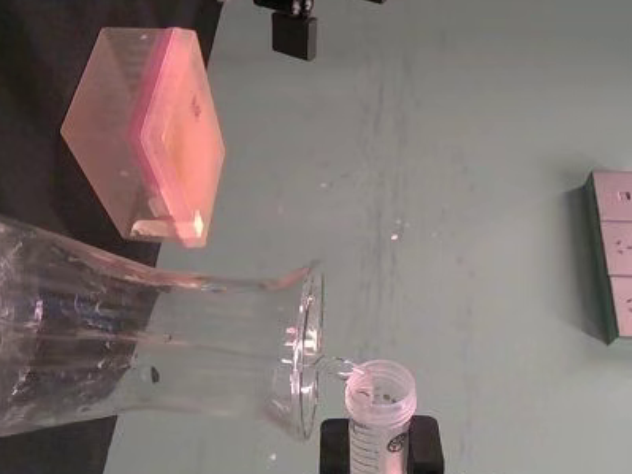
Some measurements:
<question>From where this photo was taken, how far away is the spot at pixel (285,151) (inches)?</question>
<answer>Somewhere near 36.9 in.</answer>
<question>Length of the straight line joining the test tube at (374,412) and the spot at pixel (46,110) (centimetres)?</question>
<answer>It's about 24.4 cm.</answer>
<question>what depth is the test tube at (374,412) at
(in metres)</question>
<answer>The depth is 0.150 m.</answer>
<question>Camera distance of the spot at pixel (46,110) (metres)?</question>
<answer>I'd say 0.314 m.</answer>
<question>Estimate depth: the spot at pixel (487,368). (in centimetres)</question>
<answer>Looks like 78.1 cm.</answer>
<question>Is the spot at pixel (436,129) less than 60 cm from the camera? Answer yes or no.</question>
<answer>No.</answer>
